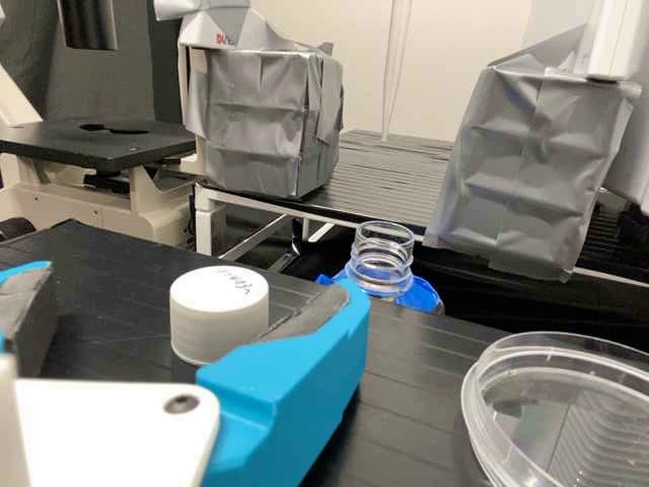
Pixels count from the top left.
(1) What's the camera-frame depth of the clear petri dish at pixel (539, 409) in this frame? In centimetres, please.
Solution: 17.2
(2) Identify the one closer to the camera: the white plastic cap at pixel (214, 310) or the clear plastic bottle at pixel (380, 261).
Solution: white plastic cap
